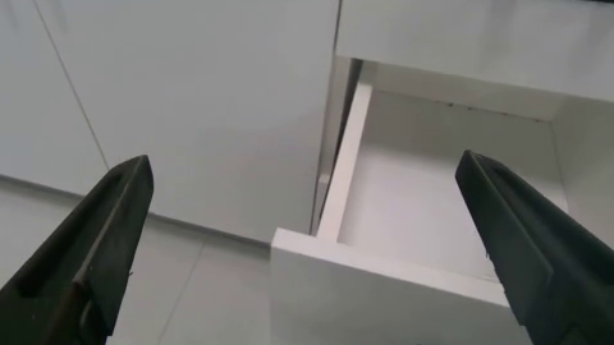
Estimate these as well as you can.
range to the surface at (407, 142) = 635 mm.
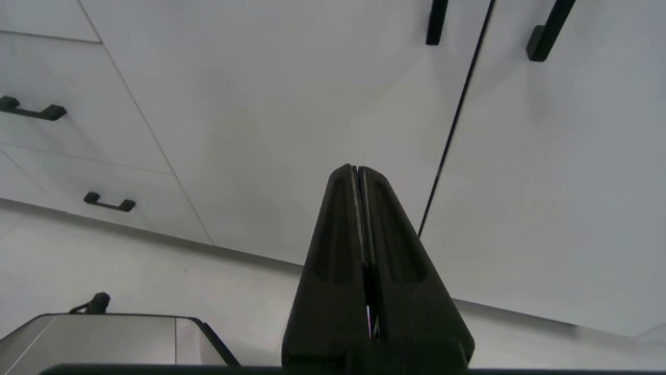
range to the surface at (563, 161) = 370 mm.
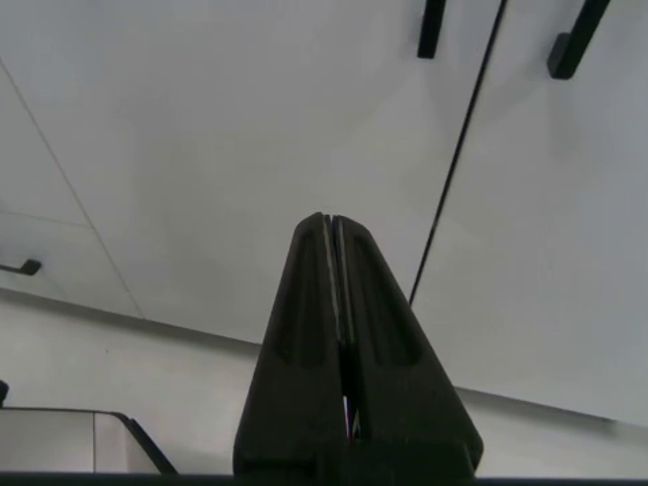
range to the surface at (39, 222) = 545 mm.
